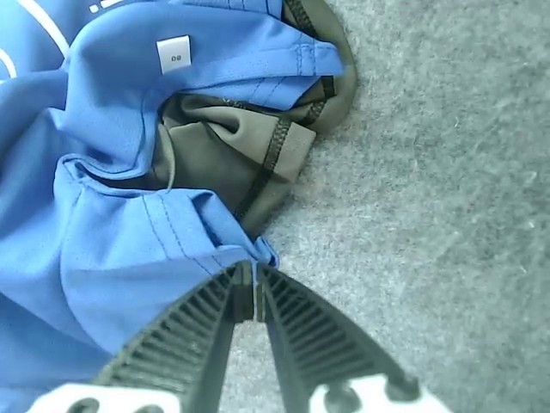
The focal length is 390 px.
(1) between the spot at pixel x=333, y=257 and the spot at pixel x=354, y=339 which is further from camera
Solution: spot at pixel x=333, y=257
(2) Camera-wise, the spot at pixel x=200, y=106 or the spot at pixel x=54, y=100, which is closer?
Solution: spot at pixel x=54, y=100
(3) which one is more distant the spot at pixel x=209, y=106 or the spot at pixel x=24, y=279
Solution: spot at pixel x=209, y=106
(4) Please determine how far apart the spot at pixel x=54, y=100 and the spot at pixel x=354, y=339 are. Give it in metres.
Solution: 0.139
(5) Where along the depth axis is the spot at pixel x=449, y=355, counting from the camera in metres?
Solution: 0.210
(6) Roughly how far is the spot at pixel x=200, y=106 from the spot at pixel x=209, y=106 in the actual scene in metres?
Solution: 0.005
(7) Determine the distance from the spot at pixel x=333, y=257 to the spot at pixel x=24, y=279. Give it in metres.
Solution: 0.141
